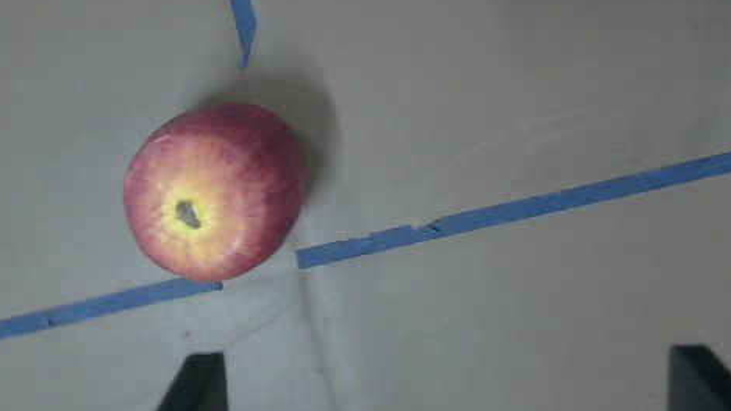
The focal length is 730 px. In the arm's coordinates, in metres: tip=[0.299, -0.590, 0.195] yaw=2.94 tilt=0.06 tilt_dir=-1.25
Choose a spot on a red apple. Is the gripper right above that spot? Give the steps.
Red apple: pixel (217, 182)
Spot straight below the gripper: (426, 199)
Gap right in the image ~ -0.085 m
Gap up in the image ~ 0.020 m
Image right, in the arm's axes = (cos(yaw), sin(yaw)) = (cos(2.94), sin(2.94)) = (-0.980, 0.200)
Image up, in the arm's axes = (-sin(yaw), cos(yaw)) = (-0.200, -0.980)
Move = gap right * image right + gap up * image up = -0.085 * (-0.980, 0.200) + 0.020 * (-0.200, -0.980) = (0.079, -0.037) m
Target = tip + move = (0.299, -0.590) + (0.079, -0.037) = (0.378, -0.627) m
Distance to move = sqrt(0.079**2 + (-0.037)**2) = 0.087 m
Lined up (within 0.02 m)? 0.087 >= 0.02, so no
